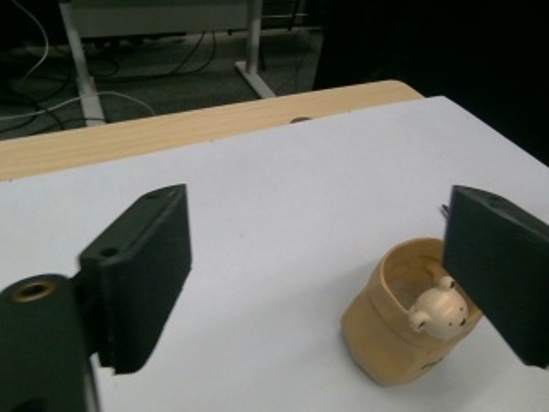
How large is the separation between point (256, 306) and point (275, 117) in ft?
0.996

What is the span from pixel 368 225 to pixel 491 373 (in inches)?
6.32

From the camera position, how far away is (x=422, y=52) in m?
1.109

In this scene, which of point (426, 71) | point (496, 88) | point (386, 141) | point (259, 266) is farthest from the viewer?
point (426, 71)

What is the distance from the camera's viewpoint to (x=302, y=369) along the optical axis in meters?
0.263

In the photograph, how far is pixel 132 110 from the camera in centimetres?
155.4

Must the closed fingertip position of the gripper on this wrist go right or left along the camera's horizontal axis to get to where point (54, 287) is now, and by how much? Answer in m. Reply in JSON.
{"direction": "left", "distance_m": 0.056}

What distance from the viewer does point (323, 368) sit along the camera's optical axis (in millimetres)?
265

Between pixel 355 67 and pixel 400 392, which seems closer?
pixel 400 392

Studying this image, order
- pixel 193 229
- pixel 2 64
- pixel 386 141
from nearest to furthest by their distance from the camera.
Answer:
1. pixel 193 229
2. pixel 386 141
3. pixel 2 64

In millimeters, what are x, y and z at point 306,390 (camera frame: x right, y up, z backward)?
(22, -126, -253)

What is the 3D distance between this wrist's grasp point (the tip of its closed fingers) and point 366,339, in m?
0.164

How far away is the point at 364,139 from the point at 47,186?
35.4 centimetres

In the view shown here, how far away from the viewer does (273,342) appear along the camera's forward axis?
275 mm

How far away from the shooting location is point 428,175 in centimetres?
43.4

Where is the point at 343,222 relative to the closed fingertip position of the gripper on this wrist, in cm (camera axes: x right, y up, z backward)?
(5.4, -0.9, -25.4)

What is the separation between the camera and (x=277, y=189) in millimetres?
391

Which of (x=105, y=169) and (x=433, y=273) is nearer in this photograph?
(x=433, y=273)

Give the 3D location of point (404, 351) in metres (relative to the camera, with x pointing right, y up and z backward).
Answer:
(0.080, -0.090, -0.226)

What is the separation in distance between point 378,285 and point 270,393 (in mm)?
104

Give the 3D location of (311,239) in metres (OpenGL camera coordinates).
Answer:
(0.035, -0.031, -0.348)

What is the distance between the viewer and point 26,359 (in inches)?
2.10

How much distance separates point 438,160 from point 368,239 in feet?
0.590

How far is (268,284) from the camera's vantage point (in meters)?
0.310

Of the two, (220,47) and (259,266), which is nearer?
(259,266)

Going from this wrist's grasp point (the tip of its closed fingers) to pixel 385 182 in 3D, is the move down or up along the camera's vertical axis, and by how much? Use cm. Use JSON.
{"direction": "up", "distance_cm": 3.4}

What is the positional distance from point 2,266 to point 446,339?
12.68 inches
